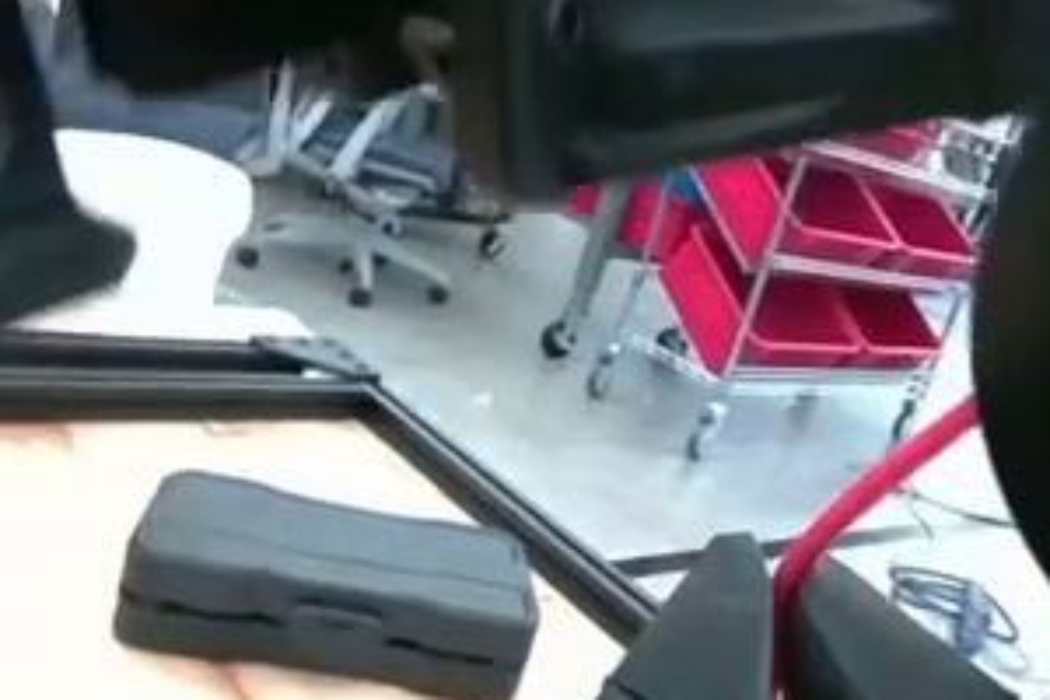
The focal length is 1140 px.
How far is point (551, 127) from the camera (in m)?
0.10
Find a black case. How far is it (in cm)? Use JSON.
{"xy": [292, 582], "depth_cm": 42.6}
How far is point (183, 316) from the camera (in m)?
0.73
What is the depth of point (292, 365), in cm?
68.5
